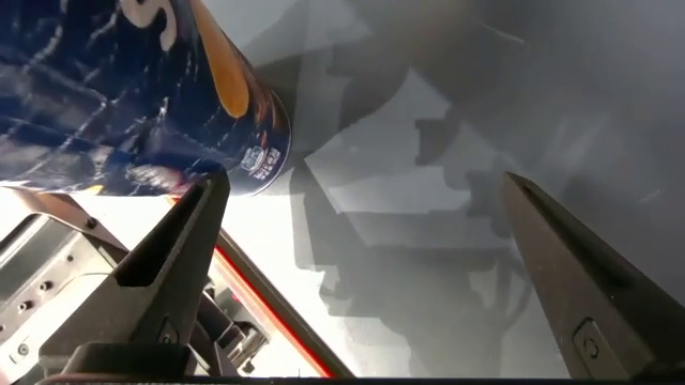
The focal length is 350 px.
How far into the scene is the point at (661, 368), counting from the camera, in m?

It's 0.062 m away.

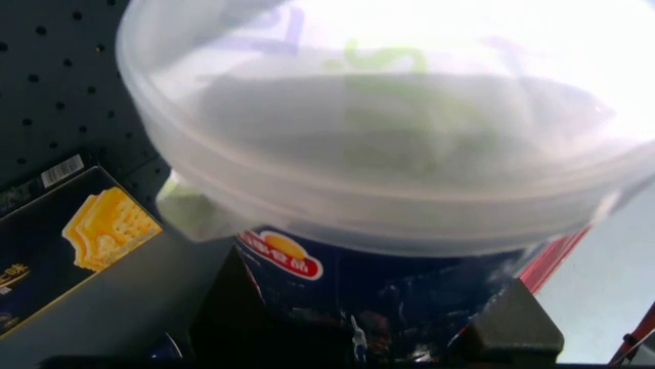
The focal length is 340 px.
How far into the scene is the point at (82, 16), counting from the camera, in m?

It's 0.233 m away.

